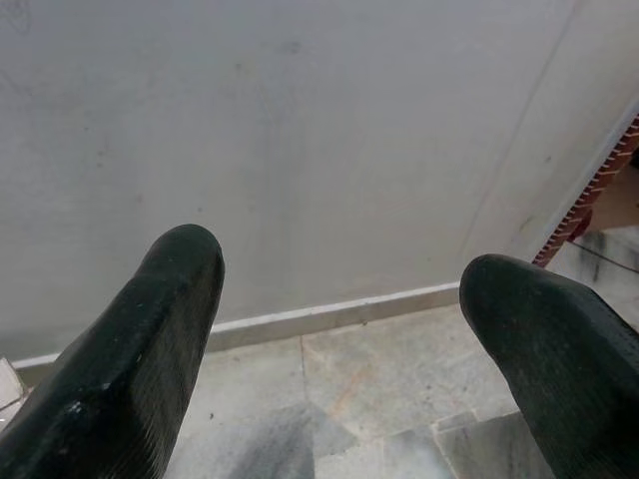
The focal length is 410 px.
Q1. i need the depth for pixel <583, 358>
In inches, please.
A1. It's about 2.5 in away.

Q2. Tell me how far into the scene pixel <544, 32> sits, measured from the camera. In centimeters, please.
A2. About 64.5 cm from the camera.

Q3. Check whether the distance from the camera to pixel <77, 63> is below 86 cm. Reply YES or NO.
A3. YES

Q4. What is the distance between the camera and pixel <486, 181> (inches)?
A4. Approximately 33.3 in.

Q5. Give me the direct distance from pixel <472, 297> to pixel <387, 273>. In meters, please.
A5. Just about 0.865 m.

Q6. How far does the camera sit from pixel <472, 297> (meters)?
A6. About 0.100 m.

